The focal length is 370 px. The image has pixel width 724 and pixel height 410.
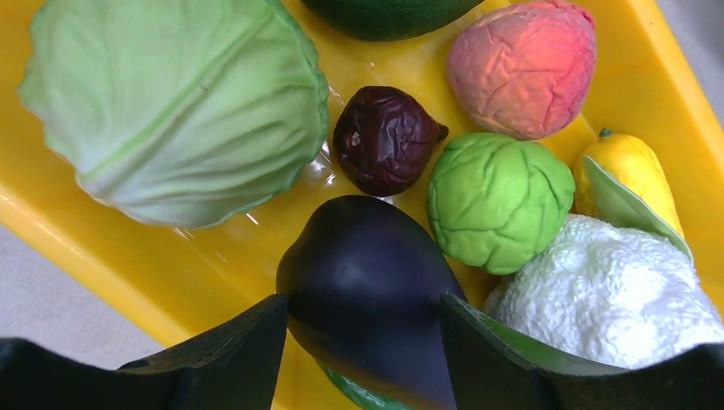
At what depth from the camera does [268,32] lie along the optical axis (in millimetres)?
118

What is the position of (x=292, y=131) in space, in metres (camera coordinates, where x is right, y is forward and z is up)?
(-0.026, 0.125, 0.026)

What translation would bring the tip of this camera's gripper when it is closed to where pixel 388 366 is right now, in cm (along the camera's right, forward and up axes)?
(1.0, -0.8, -2.3)

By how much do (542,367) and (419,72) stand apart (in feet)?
0.55

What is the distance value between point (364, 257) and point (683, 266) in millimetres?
136

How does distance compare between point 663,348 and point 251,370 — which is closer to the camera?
point 251,370

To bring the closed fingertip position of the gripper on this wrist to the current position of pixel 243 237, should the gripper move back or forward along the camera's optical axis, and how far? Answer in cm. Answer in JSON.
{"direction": "forward", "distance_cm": 4.8}

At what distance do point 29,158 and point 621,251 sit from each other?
0.23m

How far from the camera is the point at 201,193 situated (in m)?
0.12

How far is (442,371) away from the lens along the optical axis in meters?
0.15

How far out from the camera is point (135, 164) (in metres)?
0.11

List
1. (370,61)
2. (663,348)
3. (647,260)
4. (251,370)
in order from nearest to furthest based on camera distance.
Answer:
(251,370) < (663,348) < (647,260) < (370,61)

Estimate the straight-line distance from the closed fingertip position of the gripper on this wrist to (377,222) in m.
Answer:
0.03

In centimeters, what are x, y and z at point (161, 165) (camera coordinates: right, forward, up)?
(-6.2, 11.1, 1.3)

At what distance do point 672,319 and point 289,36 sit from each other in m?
0.17

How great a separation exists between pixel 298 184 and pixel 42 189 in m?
0.10

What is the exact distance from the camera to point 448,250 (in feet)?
0.56

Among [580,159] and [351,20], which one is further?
[580,159]

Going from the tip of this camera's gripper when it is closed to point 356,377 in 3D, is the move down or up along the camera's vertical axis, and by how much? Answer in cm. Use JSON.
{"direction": "down", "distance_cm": 3.1}

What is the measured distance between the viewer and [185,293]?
15.5 centimetres

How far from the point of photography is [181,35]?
4.07 inches

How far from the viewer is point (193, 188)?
0.12 meters

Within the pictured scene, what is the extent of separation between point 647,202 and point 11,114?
0.28 meters

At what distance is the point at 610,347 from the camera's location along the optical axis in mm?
135

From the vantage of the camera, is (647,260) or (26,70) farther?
(647,260)

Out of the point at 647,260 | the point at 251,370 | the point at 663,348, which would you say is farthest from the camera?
the point at 647,260

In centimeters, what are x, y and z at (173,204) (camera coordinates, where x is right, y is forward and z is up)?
(-6.5, 12.3, 0.2)
